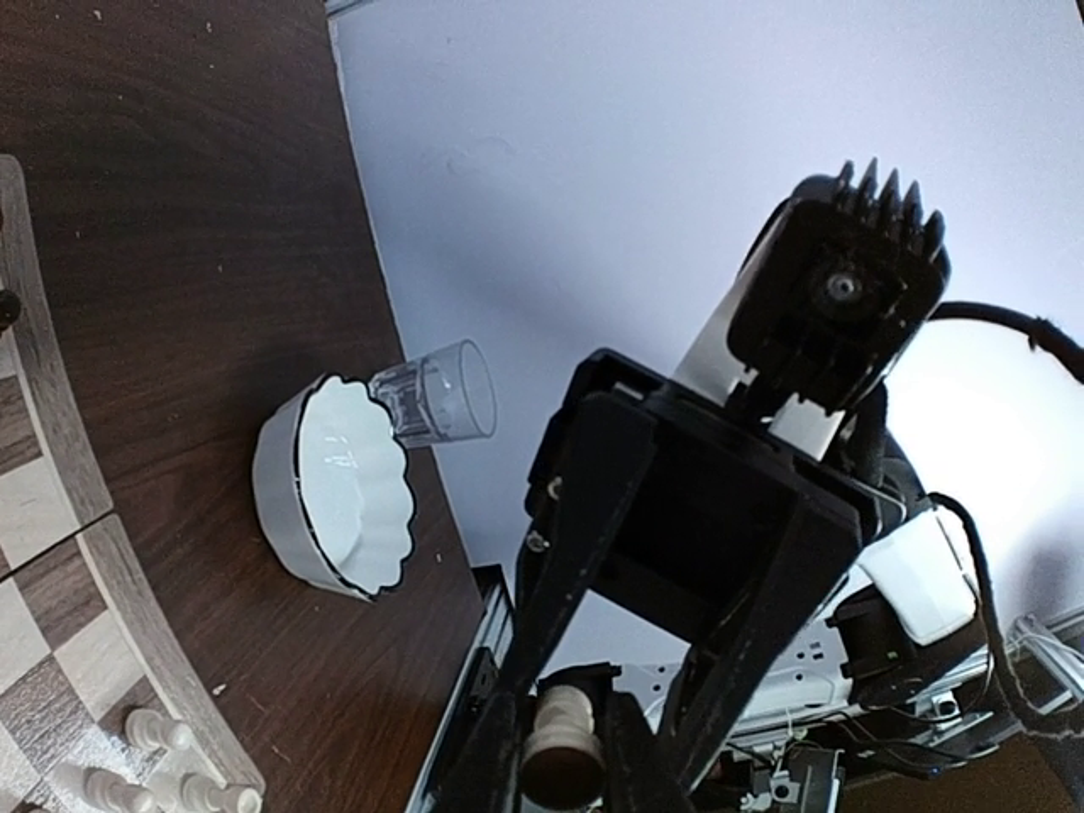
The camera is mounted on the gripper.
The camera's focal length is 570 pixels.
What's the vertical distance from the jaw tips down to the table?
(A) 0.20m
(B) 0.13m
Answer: A
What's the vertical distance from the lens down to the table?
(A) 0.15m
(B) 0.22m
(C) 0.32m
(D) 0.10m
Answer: B
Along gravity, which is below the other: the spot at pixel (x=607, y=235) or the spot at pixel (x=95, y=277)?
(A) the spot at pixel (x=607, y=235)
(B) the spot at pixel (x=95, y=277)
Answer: B
